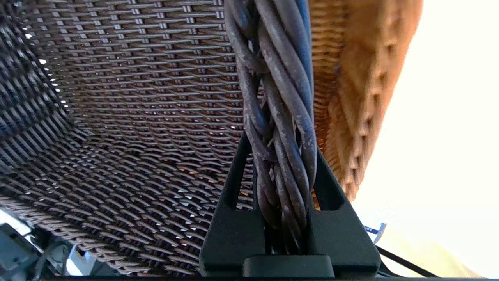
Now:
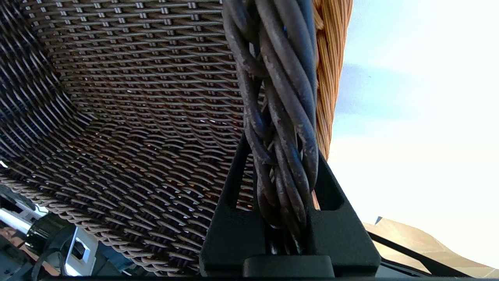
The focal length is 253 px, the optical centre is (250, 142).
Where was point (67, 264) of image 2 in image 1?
[69, 259]
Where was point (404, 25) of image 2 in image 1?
[432, 51]
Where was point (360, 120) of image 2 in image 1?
[381, 136]
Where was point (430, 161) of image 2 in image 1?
[445, 179]
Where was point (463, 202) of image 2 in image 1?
[475, 222]
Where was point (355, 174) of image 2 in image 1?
[371, 187]
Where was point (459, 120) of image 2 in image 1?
[476, 141]
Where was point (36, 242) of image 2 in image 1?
[39, 234]
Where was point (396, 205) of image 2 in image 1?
[408, 220]
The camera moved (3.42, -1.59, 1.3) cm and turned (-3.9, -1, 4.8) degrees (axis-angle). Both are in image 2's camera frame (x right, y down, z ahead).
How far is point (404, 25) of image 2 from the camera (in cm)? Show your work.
Match in image 1: (432, 51)
Lens distortion: small
With the camera's turn undone = (432, 51) rotated by (3.9, 1, -4.8) degrees = (435, 14)
Shift in x = 435 - 404 = 31 px
Pixels from centre = 435 - 250 = 185 px
Depth = (focal length × move right - pixels from centre × move ahead) / shift = (253 × 3.42 - 185 × 1.3) / 31 = (865.26 - 240.5) / 31 = 624.76 / 31 = 20.2 cm
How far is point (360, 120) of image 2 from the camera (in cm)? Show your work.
Match in image 1: (381, 136)
Lens distortion: small
With the camera's turn undone = (381, 136) rotated by (3.9, 1, -4.8) degrees = (386, 107)
Shift in x = 386 - 360 = 26 px
Pixels from centre = 386 - 250 = 136 px
Depth = (focal length × move right - pixels from centre × move ahead) / shift = (253 × 3.42 - 136 × 1.3) / 26 = (865.26 - 176.8) / 26 = 688.46 / 26 = 26.5 cm
